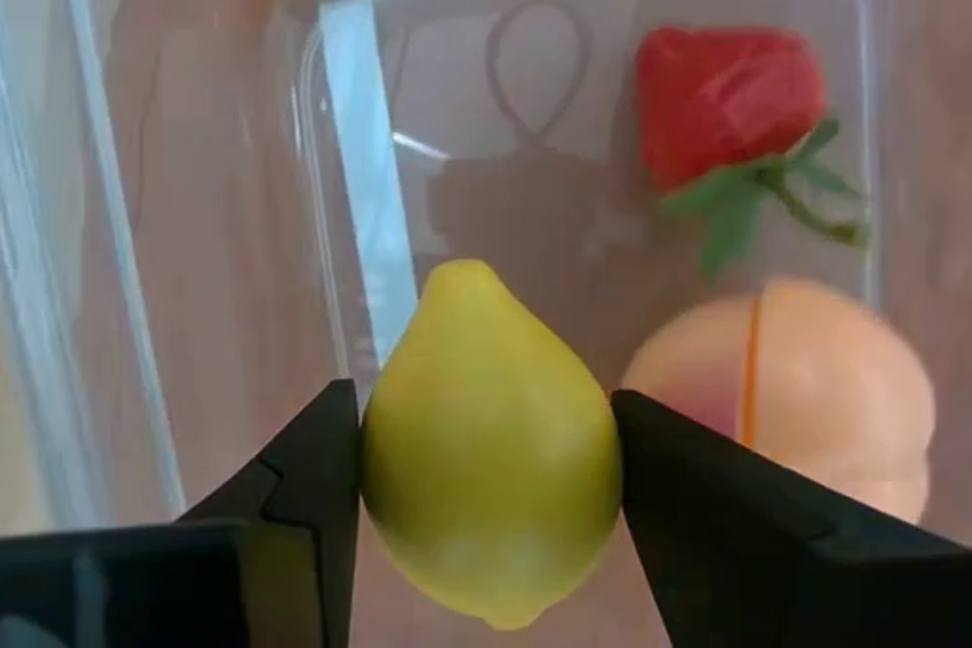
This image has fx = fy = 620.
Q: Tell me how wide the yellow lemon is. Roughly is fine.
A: 4 centimeters
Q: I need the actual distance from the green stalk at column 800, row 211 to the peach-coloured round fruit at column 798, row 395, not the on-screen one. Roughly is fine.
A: 5 centimeters
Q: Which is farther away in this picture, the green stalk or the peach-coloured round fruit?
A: the green stalk
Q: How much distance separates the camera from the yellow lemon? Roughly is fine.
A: 8 centimeters
